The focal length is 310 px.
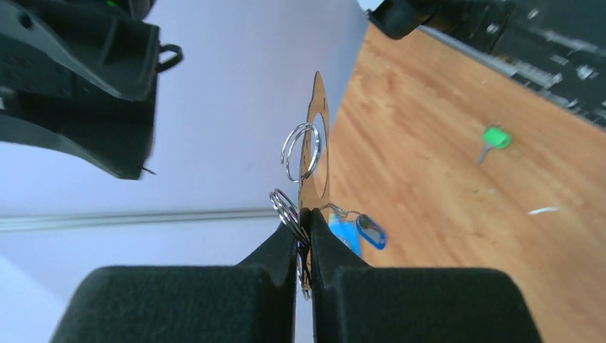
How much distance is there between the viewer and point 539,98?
15.41 inches

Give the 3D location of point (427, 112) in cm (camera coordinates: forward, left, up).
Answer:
(56.4, -21.9, 11.4)

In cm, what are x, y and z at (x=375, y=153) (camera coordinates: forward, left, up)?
(70.6, -15.3, 4.7)

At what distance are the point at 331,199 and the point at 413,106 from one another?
0.38 metres

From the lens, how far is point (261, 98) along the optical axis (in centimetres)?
83.3

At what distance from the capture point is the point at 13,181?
77.1cm

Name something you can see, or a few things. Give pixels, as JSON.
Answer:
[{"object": "blue-headed key", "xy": [370, 230]}]

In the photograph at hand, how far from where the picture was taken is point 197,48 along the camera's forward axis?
70.5cm

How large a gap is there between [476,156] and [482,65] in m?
0.14

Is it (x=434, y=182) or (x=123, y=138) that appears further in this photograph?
(x=434, y=182)

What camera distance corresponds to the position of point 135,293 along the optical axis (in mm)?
33

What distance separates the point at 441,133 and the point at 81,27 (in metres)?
0.51

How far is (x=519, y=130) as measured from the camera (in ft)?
1.36

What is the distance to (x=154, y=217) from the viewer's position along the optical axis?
96.9 cm

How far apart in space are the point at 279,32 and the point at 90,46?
24.49 inches

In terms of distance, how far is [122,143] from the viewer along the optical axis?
0.19m

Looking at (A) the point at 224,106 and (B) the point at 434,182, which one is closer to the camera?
(B) the point at 434,182

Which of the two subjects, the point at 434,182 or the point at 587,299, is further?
the point at 434,182
